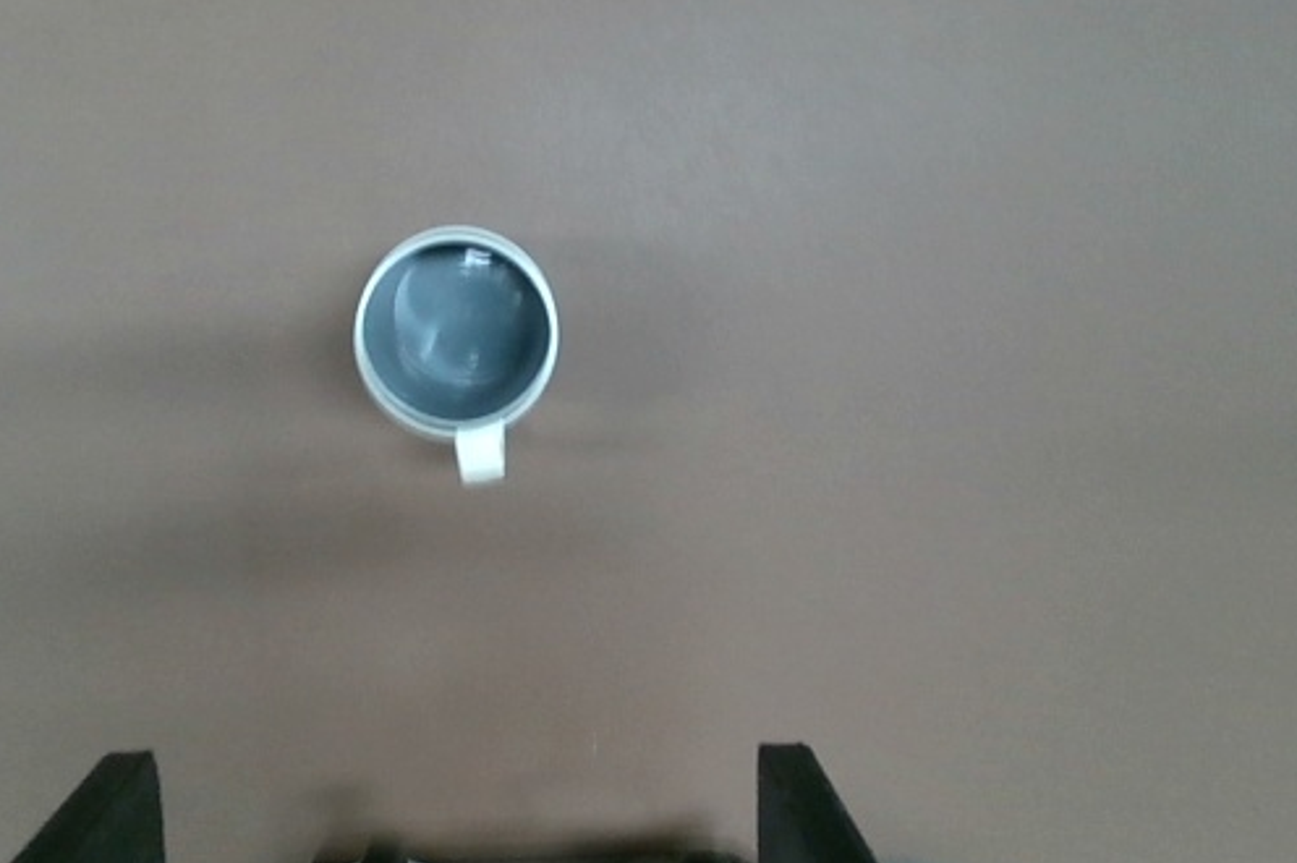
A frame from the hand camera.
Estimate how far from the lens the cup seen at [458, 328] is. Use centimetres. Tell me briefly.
The camera sees the cup seen at [458, 328] at a depth of 49.4 centimetres.
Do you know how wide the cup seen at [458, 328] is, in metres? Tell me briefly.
Edge to edge, the cup seen at [458, 328] spans 0.089 metres.
